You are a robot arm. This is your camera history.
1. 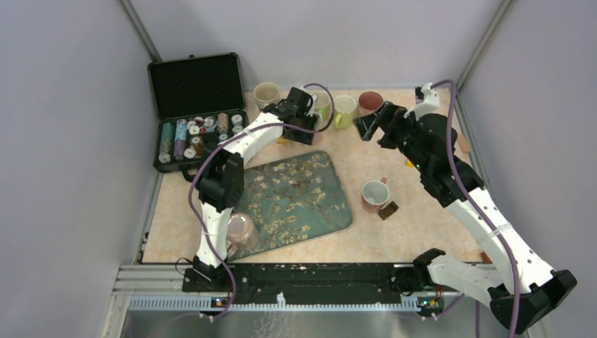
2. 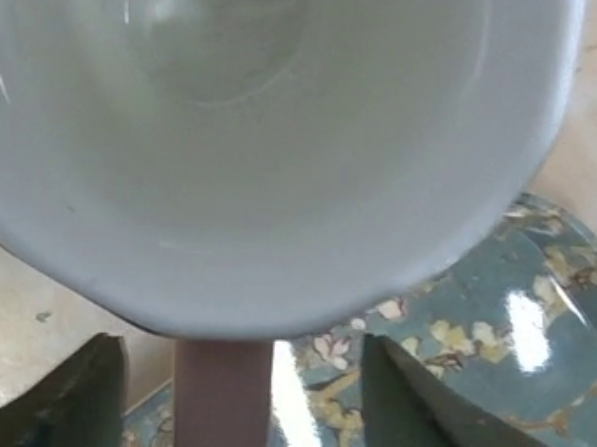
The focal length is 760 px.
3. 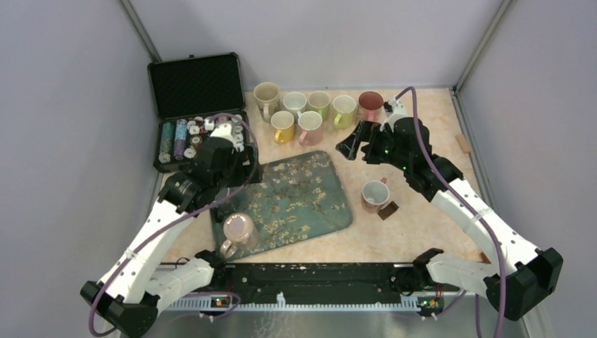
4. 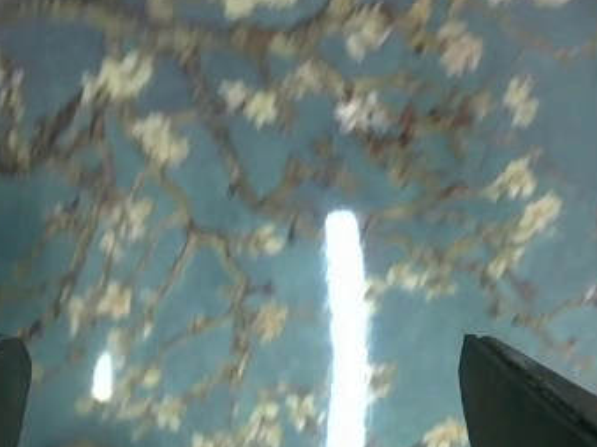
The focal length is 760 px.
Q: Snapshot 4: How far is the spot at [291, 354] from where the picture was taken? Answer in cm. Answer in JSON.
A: {"result_cm": 36.9}
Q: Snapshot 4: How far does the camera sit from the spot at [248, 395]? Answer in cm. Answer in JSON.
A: {"result_cm": 36.2}
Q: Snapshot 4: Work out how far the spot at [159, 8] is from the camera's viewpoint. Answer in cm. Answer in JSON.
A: {"result_cm": 35.3}
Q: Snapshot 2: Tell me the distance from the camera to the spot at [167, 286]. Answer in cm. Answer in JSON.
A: {"result_cm": 9.8}
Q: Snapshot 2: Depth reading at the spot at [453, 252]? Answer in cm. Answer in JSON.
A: {"result_cm": 10.1}
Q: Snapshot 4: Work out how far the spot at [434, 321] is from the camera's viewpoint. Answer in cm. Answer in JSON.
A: {"result_cm": 39.2}
